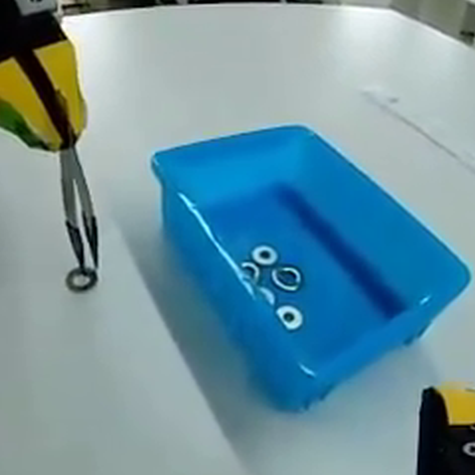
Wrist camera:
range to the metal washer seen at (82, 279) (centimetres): 24.5
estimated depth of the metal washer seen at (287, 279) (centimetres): 25.0
